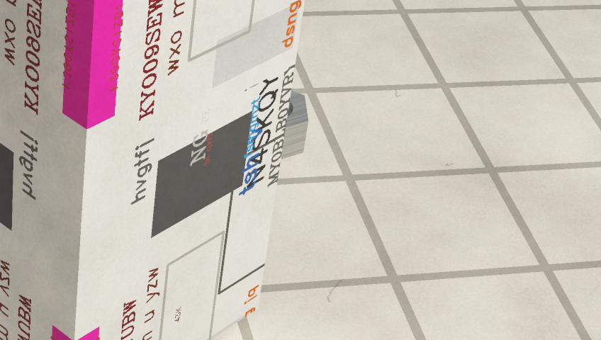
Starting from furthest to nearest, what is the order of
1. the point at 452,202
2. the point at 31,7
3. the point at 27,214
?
1. the point at 452,202
2. the point at 27,214
3. the point at 31,7

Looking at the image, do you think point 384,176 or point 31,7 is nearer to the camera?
point 31,7

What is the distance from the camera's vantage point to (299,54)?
581 millimetres

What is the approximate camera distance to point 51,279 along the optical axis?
0.392m

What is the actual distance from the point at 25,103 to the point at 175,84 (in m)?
0.036

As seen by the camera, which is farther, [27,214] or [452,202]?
[452,202]

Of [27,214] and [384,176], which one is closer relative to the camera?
[27,214]

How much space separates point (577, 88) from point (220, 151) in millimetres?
221

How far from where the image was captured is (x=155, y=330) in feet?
1.394

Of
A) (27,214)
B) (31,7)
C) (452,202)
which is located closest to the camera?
(31,7)

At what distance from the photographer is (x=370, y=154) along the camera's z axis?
0.536m

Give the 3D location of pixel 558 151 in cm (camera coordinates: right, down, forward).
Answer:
(9.1, -0.6, 55.2)

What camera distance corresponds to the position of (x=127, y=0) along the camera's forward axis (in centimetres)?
34.5

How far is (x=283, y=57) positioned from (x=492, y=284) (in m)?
0.123

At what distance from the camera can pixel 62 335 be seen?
1.309ft

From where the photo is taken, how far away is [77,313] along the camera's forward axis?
1.283 feet

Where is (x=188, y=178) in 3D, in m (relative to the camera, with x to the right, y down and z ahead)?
(-0.028, 0.002, 0.400)

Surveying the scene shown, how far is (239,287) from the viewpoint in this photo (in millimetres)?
450

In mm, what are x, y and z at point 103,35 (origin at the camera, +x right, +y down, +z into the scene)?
(-43, -30, 345)

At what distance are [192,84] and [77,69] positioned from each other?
0.039 meters

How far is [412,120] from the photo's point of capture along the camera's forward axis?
0.556 meters

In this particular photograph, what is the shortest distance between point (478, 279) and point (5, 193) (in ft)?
0.543

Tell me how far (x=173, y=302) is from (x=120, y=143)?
0.228ft
